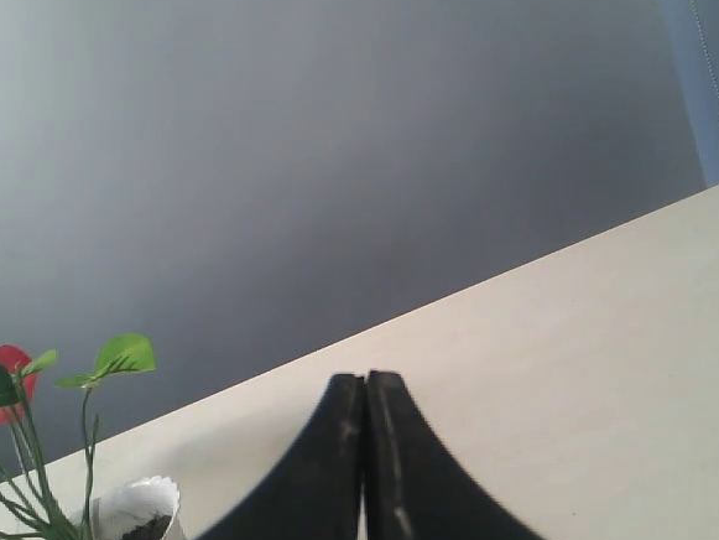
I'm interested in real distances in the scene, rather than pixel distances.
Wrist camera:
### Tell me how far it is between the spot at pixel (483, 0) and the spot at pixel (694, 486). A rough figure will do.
about 0.75 m

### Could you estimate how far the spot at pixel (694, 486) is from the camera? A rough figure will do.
about 0.35 m

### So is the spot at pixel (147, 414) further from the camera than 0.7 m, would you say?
yes

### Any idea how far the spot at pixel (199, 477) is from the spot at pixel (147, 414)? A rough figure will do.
about 0.57 m

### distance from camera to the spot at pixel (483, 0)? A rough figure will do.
about 0.89 m

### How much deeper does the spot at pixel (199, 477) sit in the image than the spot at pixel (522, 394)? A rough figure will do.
about 0.11 m

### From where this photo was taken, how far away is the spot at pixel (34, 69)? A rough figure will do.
about 0.91 m

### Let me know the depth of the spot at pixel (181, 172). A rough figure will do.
about 0.96 m

